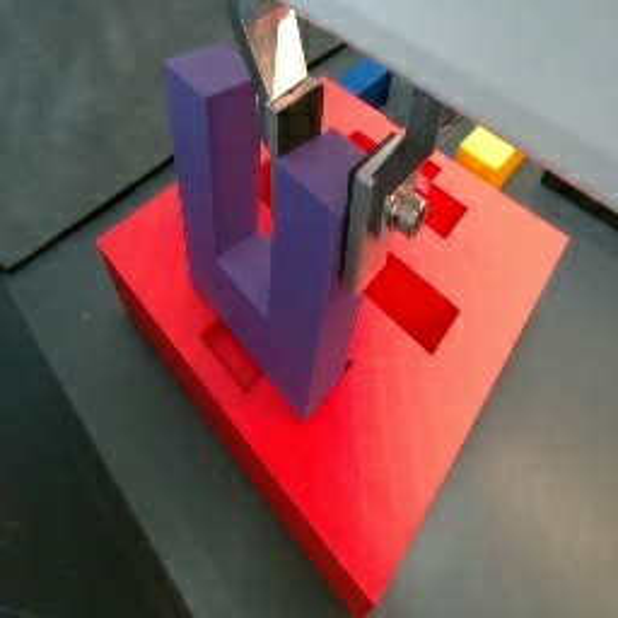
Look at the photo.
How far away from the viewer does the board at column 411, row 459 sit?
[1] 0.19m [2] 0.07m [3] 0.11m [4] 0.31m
[1] 0.19m
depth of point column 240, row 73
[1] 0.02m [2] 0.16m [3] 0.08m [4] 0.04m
[2] 0.16m
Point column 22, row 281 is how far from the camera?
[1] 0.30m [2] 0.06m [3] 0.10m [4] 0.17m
[1] 0.30m
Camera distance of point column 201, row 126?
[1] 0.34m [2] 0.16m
[2] 0.16m
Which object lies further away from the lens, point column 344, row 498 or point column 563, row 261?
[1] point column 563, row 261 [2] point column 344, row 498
[1] point column 563, row 261
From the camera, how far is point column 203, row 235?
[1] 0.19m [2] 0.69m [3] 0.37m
[1] 0.19m
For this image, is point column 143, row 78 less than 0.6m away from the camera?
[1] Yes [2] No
[1] Yes
